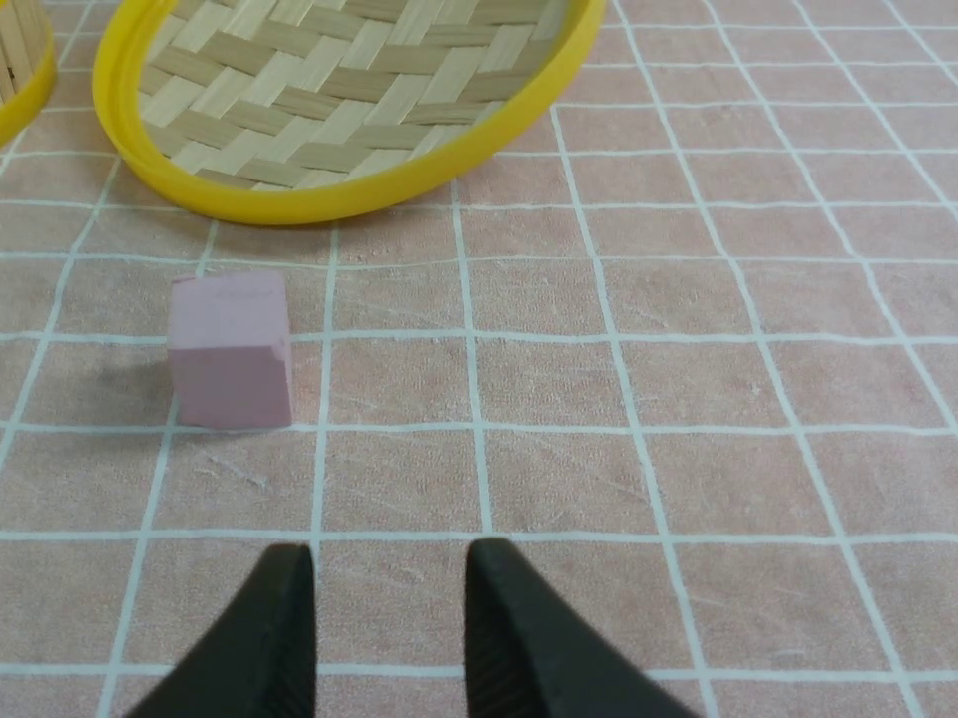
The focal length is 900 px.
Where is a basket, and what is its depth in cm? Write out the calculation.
Pixel: (294, 111)
Endpoints: (98, 112), (542, 112)
Apparent size = 542 - 98 = 444 px
Real size: about 19.2 cm
Distance from the camera = focal length * real size / apparent size = 900 * 19.2 / 444 = 38.9 cm
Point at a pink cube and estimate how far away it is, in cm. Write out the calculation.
Pixel: (228, 307)
Endpoints: (224, 274), (234, 428)
Apparent size = sqrt((234 - 224)^2 + (428 - 274)^2) = 154 px
Real size: about 4.8 cm
Distance from the camera = focal length * real size / apparent size = 900 * 4.8 / 154 = 28.1 cm
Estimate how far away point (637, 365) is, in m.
0.300
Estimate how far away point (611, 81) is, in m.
0.437
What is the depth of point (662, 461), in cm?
27.1
